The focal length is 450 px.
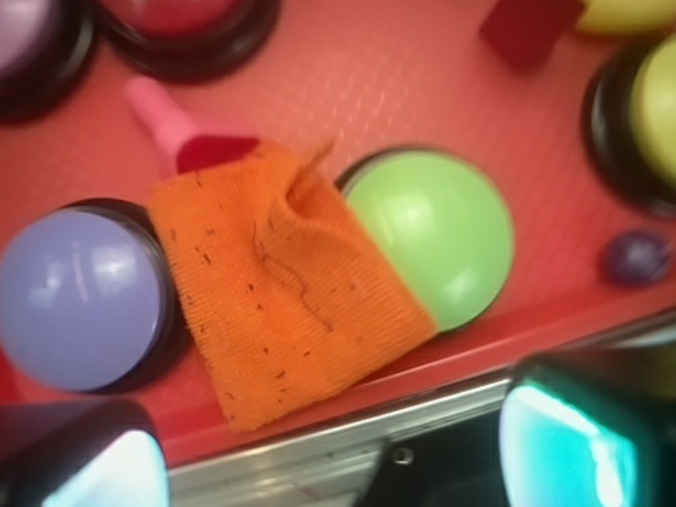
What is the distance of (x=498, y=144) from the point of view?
0.749 ft

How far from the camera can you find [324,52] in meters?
0.231

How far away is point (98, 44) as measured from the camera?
0.753ft

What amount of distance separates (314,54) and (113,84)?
0.105m

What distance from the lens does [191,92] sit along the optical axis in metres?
0.228

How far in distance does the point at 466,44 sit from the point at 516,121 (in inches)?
1.86

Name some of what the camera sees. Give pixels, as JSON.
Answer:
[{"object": "cloth", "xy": [285, 285]}, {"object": "lavender button", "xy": [73, 300]}, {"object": "green button", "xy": [435, 237]}]

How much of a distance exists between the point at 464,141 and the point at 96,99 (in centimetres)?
19.0

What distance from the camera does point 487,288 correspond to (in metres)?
0.188

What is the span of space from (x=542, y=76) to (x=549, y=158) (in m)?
0.044

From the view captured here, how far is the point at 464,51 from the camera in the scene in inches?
9.10

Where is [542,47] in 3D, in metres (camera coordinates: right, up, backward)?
(0.098, 0.099, -0.213)

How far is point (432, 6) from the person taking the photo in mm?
232

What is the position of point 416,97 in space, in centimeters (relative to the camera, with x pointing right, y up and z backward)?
(4.0, 7.9, -23.0)

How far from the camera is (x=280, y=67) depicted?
0.229 metres
